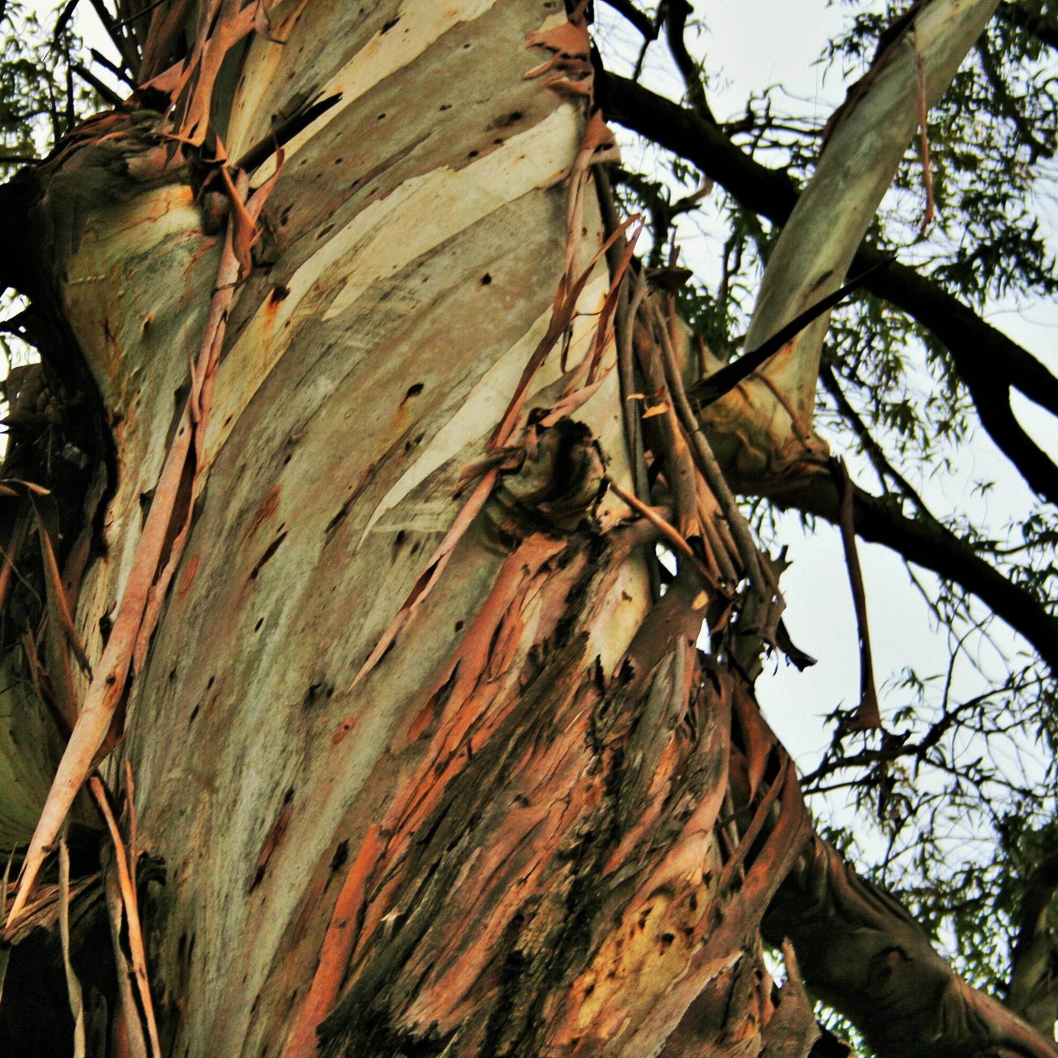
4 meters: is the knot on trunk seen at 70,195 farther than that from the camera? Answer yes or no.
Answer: no
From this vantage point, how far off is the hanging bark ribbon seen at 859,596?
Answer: Somewhere near 3.37 meters.
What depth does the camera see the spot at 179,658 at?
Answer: Maybe 2.66 meters.
